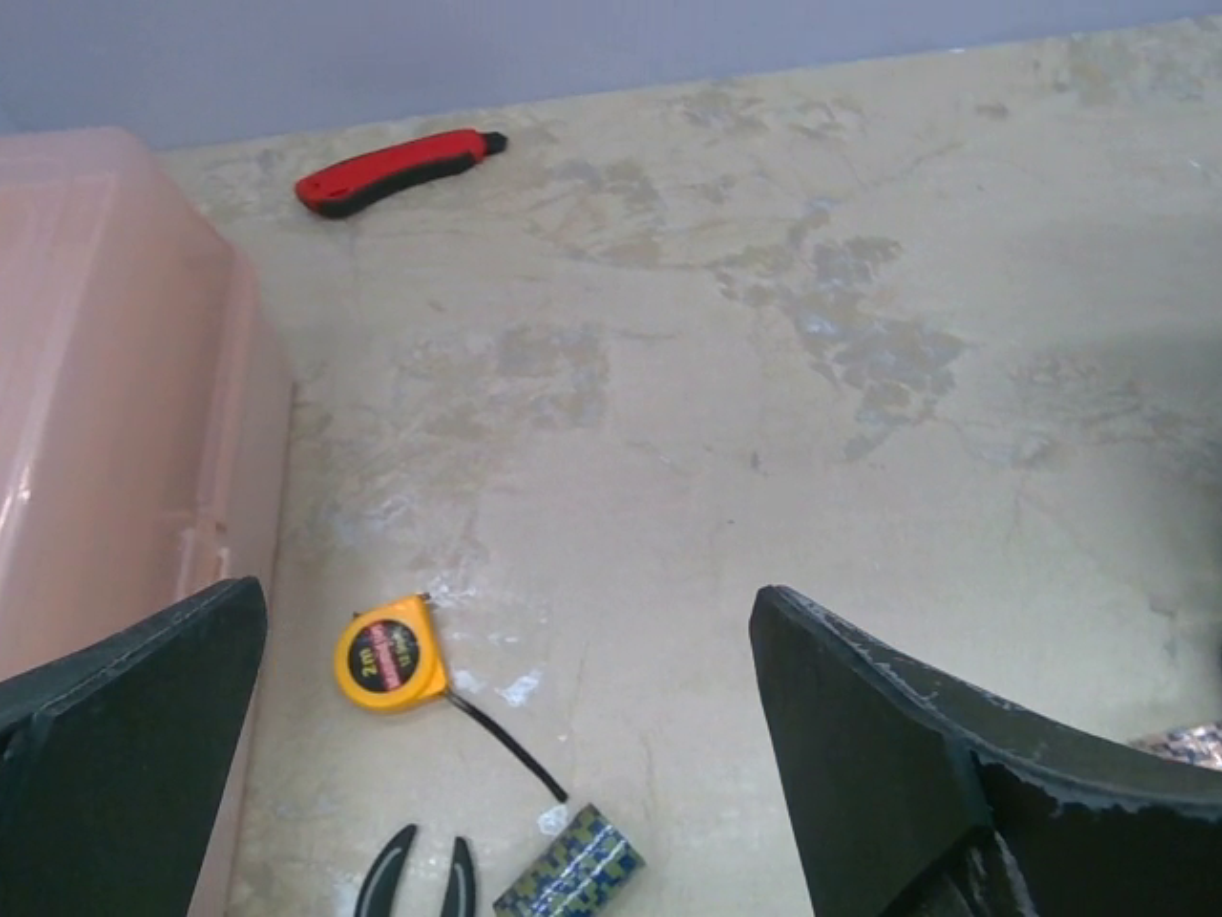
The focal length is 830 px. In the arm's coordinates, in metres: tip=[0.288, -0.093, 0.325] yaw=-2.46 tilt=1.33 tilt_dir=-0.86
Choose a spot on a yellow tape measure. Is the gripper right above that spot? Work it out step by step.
Yellow tape measure: pixel (390, 654)
Spot straight below the gripper: (592, 794)
Error right in the image ≈ -0.107 m
Error up in the image ≈ 0.069 m
Image right, in the arm's axes = (cos(yaw), sin(yaw)) = (cos(-2.46), sin(-2.46)) = (-0.777, -0.630)
Image up, in the arm's axes = (-sin(yaw), cos(yaw)) = (0.630, -0.777)
Move = error right × image right + error up × image up = -0.107 × (-0.777, -0.630) + 0.069 × (0.630, -0.777) = (0.127, 0.014) m
Target = tip + move = (0.288, -0.093) + (0.127, 0.014) = (0.415, -0.079) m
Length of the move = √(0.127² + 0.014²) = 0.128 m
Lined up (within 0.02 m)? 0.128 ≥ 0.02, so no
